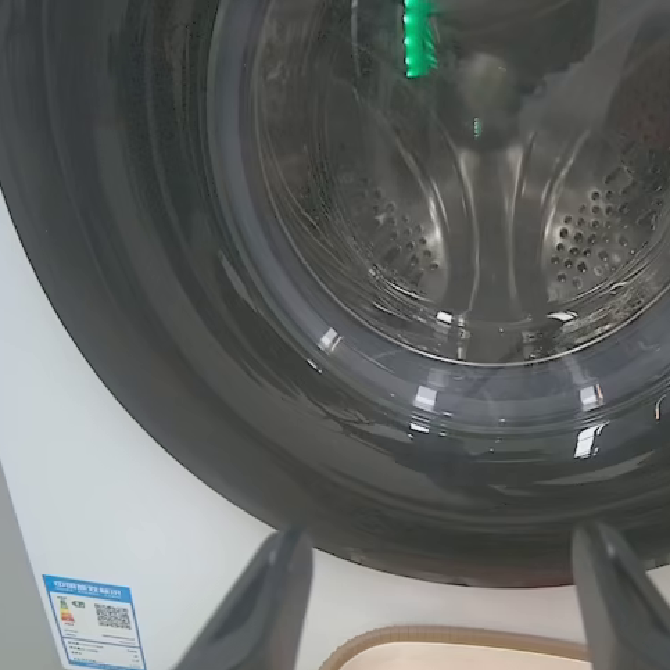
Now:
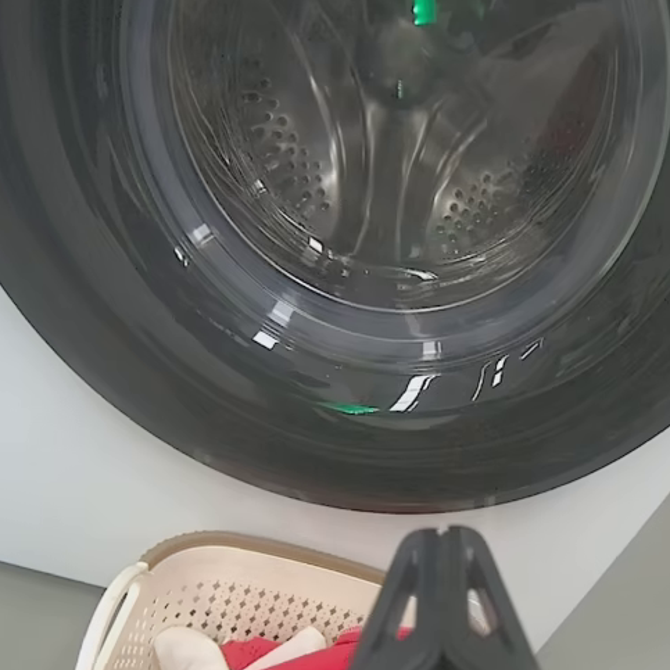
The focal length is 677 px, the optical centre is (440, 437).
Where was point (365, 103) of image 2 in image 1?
[456, 153]
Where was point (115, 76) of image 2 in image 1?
[210, 194]
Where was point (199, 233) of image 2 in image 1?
[327, 339]
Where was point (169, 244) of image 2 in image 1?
[299, 355]
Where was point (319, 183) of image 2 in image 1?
[424, 245]
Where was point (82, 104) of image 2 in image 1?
[183, 231]
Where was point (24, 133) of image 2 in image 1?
[134, 274]
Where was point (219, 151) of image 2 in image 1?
[324, 241]
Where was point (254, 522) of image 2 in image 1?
[425, 609]
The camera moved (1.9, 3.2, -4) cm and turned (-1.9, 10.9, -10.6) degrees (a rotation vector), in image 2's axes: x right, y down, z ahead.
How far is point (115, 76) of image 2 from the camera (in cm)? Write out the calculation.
Same point in image 1: (210, 194)
Lens distortion: too large to triangulate
Depth ≈ 36.1 cm
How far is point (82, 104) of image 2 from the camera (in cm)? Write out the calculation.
Same point in image 1: (183, 231)
Lens distortion: too large to triangulate
Depth ≈ 35.1 cm
